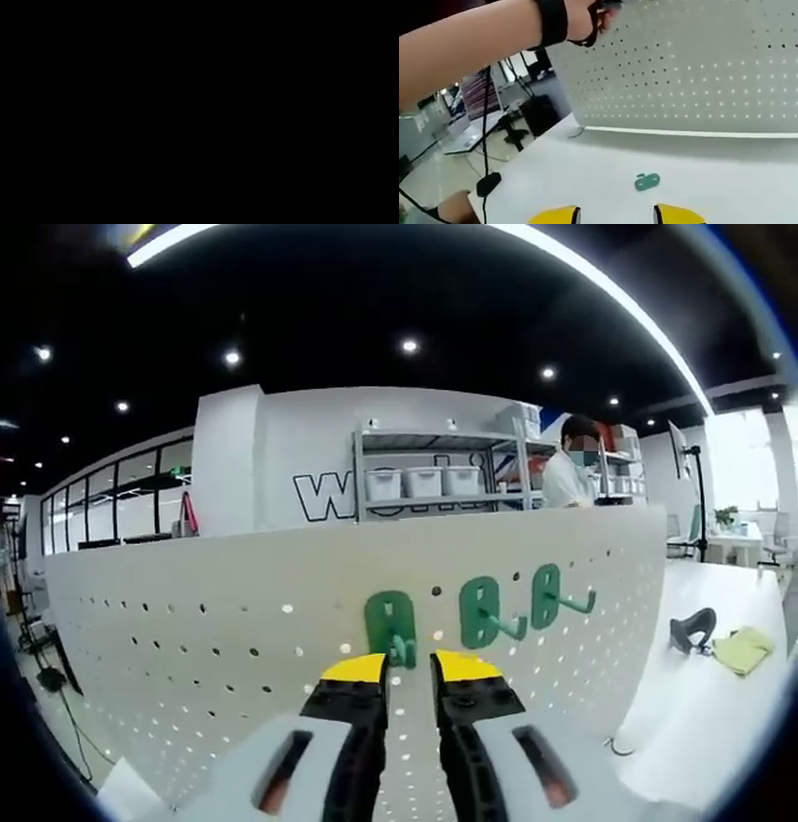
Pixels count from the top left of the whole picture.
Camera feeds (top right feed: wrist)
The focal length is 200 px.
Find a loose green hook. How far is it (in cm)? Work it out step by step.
Pixel: (646, 181)
Edges: (634, 182), (659, 182)
Apparent size = 659 - 634 = 25 px
True size ≈ 4.3 cm
Distance from the camera = focal length · true size / apparent size = 200 · 4.3 / 25 = 34.4 cm
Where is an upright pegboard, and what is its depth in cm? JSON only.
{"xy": [737, 40], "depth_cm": 27.0}
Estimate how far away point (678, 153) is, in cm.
38.2
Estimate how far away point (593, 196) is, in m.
0.35
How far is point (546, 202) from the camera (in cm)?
36.8
